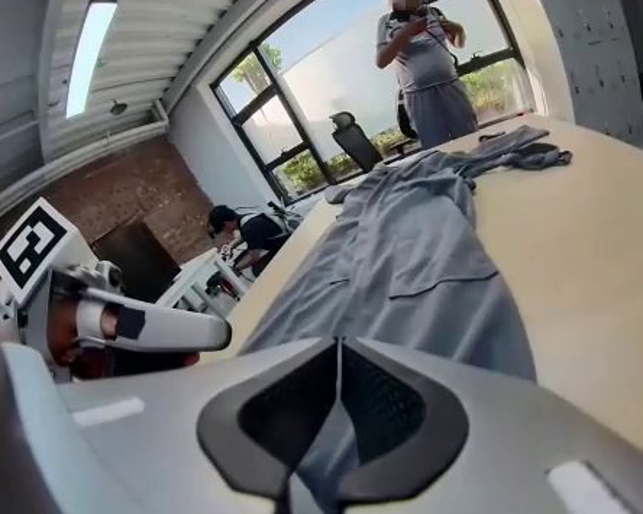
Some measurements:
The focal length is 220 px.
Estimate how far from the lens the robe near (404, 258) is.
about 0.34m
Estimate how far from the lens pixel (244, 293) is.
about 1.62m
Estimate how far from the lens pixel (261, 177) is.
about 3.03m
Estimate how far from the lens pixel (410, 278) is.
about 0.29m
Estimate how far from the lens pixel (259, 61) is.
about 2.02m
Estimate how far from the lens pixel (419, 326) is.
about 0.23m
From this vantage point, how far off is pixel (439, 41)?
about 0.80m
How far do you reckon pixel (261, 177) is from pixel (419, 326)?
about 3.22m
